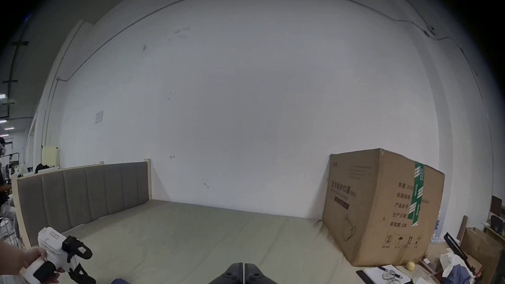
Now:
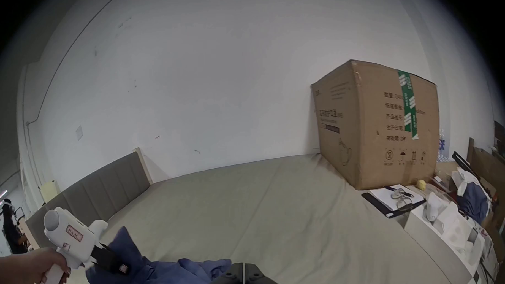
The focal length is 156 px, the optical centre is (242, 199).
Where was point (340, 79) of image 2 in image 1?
[363, 161]
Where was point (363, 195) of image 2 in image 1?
[357, 272]
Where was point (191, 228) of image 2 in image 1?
[190, 268]
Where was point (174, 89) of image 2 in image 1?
[205, 117]
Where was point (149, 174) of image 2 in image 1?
[151, 188]
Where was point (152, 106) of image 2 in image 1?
[178, 125]
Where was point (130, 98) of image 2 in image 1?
[161, 107]
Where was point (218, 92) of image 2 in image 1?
[245, 136]
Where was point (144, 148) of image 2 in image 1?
[155, 162]
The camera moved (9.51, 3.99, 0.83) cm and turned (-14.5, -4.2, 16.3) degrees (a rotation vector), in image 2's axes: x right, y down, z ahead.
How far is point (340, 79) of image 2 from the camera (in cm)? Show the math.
Same point in image 1: (363, 161)
Lens distortion: too large to triangulate
Estimated depth ≈ 42.5 cm
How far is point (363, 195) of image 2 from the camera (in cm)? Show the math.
Same point in image 1: (357, 272)
Lens distortion: too large to triangulate
Estimated depth ≈ 47.1 cm
